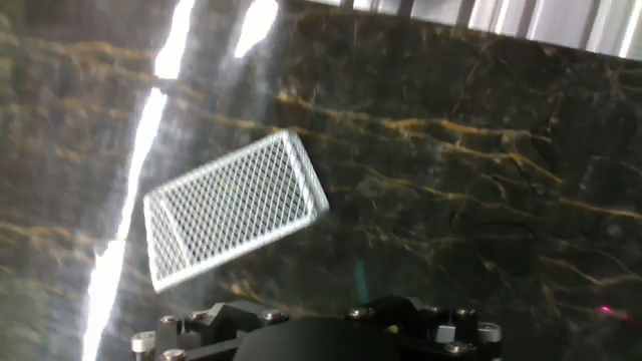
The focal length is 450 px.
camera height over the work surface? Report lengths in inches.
12.2 inches
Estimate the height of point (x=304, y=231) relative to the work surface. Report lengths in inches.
0.0 inches
